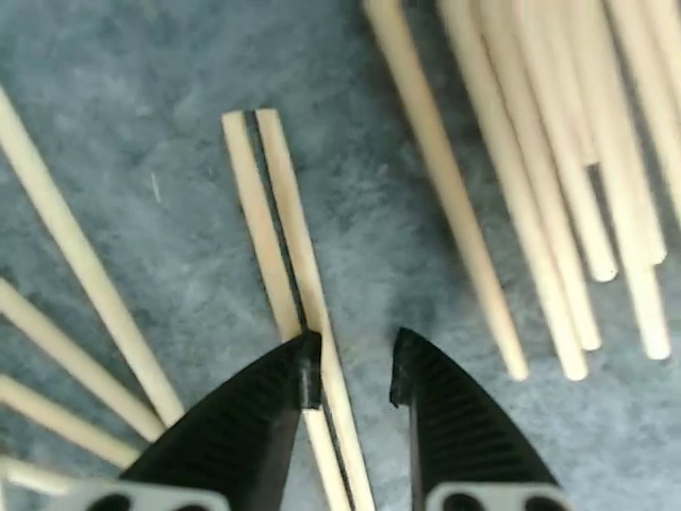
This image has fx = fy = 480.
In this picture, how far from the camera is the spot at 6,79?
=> Around 10.0cm.
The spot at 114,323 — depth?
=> Around 11.9cm.
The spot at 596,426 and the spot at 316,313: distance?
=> Around 8.3cm.
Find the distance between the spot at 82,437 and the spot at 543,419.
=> Around 12.6cm.
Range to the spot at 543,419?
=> Around 13.1cm.
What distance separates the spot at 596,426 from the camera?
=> Around 13.2cm.
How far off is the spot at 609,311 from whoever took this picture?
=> Around 12.0cm.
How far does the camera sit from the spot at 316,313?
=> Around 11.9cm.
